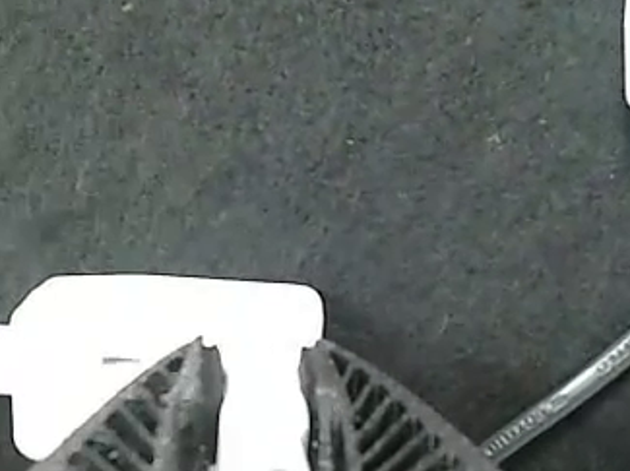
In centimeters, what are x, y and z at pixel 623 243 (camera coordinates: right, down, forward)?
(4.8, 0.1, 13.6)

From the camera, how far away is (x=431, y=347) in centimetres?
13.8

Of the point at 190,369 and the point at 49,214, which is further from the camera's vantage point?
the point at 49,214

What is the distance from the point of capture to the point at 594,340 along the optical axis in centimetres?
13.6

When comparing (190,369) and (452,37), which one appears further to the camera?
(452,37)

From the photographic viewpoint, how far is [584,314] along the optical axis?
136mm

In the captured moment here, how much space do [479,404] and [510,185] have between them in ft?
0.114

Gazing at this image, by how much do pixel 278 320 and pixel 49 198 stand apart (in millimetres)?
44

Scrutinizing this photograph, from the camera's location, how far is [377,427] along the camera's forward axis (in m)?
0.110

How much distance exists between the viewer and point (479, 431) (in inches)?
5.40

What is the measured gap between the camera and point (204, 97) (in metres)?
0.143

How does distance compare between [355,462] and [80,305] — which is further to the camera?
[80,305]

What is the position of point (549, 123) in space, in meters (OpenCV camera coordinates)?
(0.036, -0.017, 0.137)

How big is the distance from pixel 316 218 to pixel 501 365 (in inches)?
1.46

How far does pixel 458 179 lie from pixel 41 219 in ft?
0.223

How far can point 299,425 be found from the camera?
0.119 metres

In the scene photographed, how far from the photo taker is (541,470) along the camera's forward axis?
0.136 m

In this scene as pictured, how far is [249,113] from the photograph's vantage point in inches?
5.59

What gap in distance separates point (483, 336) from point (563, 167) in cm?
2.9

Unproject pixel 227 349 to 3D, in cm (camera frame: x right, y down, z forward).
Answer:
(-1.3, 1.7, 12.9)

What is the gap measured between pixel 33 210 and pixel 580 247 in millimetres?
88
